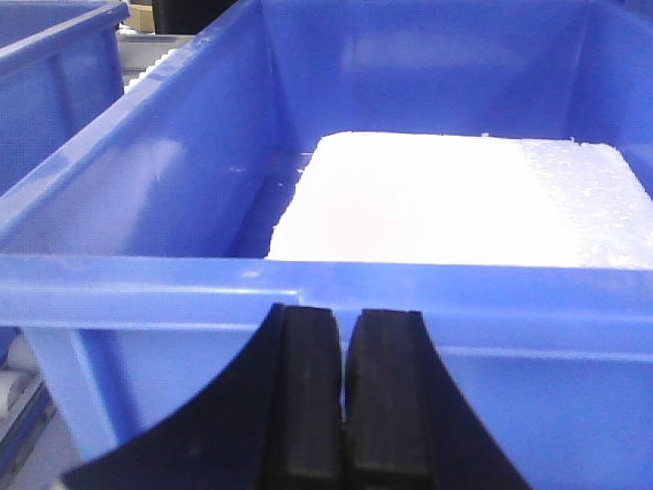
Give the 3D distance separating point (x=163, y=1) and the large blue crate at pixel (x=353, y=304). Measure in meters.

Roughly 1.330 meters

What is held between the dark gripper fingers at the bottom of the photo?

Nothing visible

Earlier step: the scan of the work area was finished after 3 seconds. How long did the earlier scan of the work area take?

3 seconds

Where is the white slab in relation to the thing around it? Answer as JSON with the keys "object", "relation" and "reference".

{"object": "white slab", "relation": "in", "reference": "blue bin"}

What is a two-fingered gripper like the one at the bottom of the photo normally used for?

It is used for grasping and moving objects.

